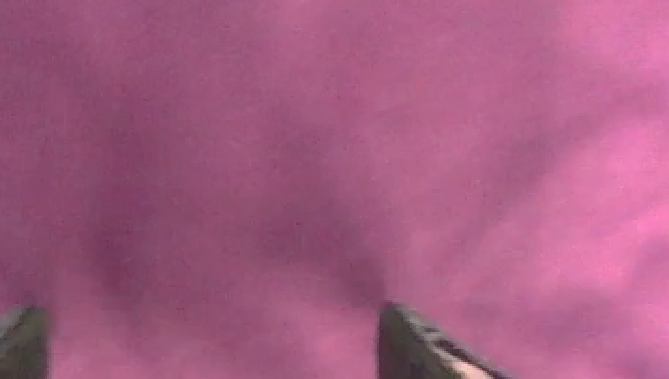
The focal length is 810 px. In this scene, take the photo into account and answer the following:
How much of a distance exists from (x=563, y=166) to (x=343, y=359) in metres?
0.056

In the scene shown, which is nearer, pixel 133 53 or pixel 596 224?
pixel 133 53

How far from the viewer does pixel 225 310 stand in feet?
0.507

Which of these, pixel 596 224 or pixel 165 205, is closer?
pixel 165 205

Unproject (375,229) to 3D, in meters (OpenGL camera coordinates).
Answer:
(0.007, -0.008, -0.156)

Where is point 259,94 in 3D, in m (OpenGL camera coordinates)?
(-0.014, 0.017, -0.144)

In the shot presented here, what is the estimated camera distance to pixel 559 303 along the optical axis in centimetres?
17.0

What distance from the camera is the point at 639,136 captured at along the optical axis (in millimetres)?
162

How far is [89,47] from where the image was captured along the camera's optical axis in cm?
13.5

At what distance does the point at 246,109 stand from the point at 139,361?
5.3 cm

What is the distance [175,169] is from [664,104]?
3.61 inches

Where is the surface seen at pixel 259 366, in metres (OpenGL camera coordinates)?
(-0.015, -0.035, -0.160)

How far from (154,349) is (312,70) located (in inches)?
2.41

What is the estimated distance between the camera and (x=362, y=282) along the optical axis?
6.26 inches

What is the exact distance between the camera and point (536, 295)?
168 mm

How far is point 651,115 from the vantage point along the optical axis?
0.161 metres

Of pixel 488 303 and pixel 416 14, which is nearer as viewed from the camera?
pixel 416 14

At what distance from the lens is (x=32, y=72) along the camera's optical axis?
0.134m

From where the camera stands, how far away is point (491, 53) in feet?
0.495

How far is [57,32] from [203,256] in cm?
4.8
